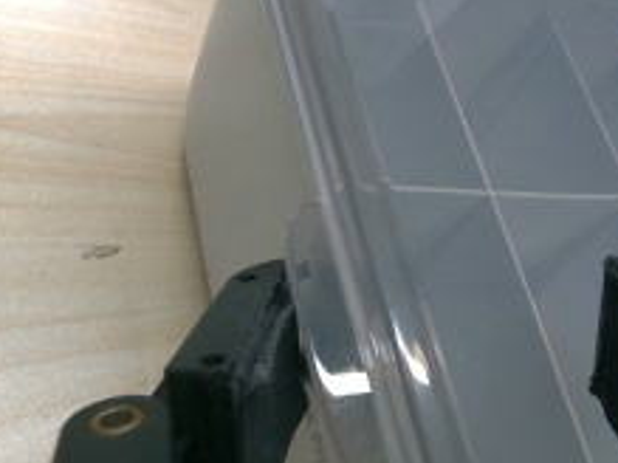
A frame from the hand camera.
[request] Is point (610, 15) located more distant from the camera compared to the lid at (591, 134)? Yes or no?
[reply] yes
